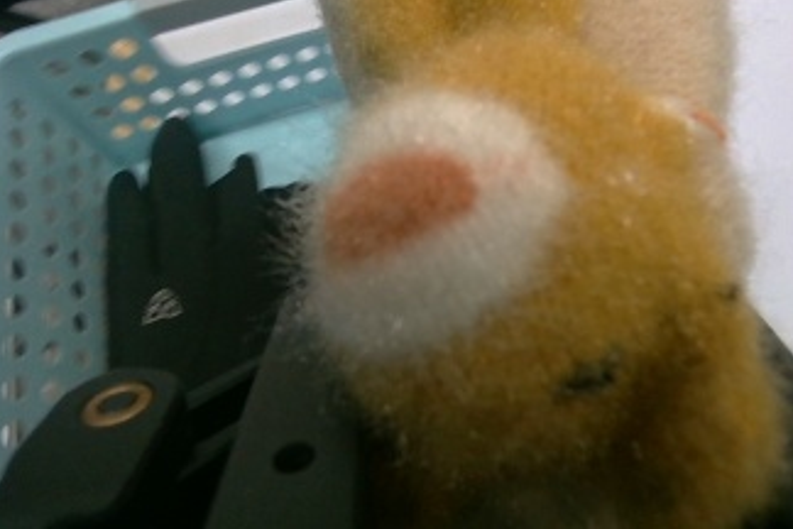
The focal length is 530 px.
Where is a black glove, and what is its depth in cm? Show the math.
Location: (194, 290)
Edges: (108, 254), (265, 254)
Apparent size = 265 − 108 = 157 px
True size ≈ 7.2 cm
Depth = focal length × true size / apparent size = 530 × 7.2 / 157 = 24.3 cm
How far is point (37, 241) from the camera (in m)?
0.221
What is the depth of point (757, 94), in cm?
29.3
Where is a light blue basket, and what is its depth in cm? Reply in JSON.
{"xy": [84, 82], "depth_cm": 24.4}
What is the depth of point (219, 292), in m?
0.236
